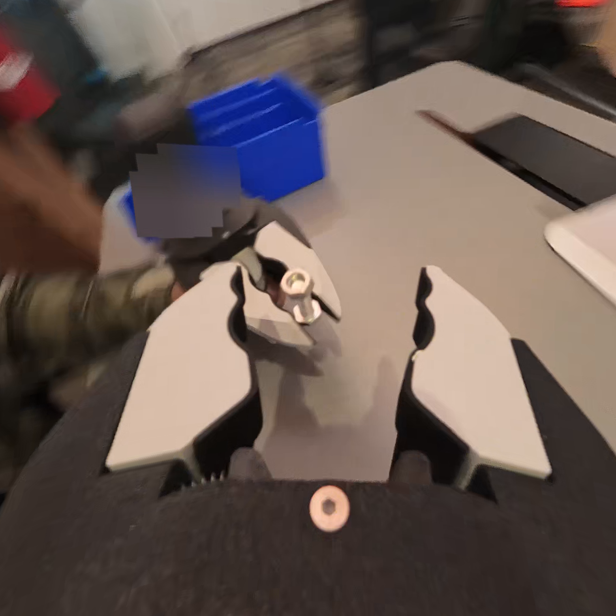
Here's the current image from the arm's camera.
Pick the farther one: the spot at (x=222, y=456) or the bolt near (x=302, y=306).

the bolt near (x=302, y=306)

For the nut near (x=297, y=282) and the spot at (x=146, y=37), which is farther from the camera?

the spot at (x=146, y=37)

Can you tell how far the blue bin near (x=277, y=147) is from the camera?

around 41.9cm

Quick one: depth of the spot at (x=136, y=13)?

around 343.6cm

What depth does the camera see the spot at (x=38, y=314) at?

around 36.2cm

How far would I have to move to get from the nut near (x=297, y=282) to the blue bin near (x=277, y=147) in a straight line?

around 31.3cm

